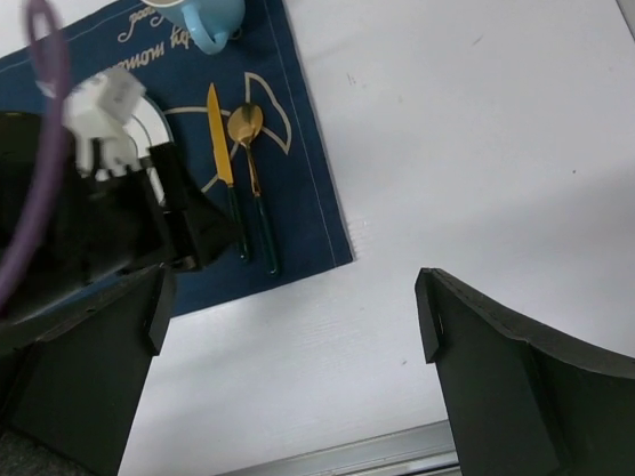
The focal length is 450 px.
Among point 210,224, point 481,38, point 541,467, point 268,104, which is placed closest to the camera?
point 541,467

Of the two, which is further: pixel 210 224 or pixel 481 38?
pixel 481 38

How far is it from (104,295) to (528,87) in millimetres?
401

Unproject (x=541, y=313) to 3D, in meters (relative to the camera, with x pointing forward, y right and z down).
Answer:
(0.399, 0.198, 0.066)

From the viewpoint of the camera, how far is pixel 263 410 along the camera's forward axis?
468 millimetres

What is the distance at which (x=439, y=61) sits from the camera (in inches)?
16.31

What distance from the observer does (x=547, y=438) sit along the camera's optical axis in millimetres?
74

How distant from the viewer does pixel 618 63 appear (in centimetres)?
37.8

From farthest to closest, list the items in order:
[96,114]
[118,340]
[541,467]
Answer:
[96,114] > [118,340] > [541,467]

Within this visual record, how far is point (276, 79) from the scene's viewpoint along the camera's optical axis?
453mm

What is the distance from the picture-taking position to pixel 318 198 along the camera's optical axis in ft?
1.449

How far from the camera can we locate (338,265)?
0.439 meters

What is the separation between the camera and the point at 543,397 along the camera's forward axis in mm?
75

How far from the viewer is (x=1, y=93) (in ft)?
1.793

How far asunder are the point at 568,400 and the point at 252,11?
482mm

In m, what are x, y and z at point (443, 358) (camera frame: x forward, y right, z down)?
(0.130, 0.036, 0.035)

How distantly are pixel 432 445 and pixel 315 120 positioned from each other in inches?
13.01

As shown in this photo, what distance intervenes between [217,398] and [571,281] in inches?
14.35

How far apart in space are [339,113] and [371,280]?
0.166m

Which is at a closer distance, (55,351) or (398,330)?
(55,351)

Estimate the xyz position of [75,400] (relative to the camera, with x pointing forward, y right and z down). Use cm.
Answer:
(9.5, -5.1, 3.5)

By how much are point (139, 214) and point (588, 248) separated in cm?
36.9

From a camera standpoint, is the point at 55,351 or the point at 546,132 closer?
the point at 55,351
